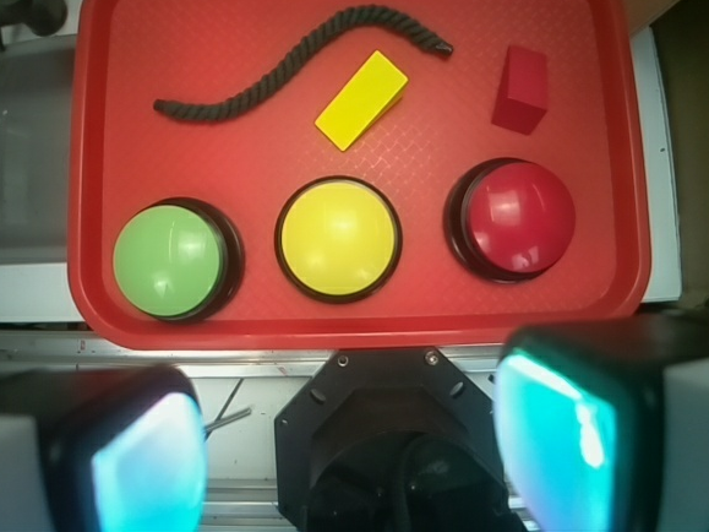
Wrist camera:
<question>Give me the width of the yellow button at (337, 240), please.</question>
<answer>7.8 cm</answer>
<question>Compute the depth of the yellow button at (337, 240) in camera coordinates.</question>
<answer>25.2 cm</answer>
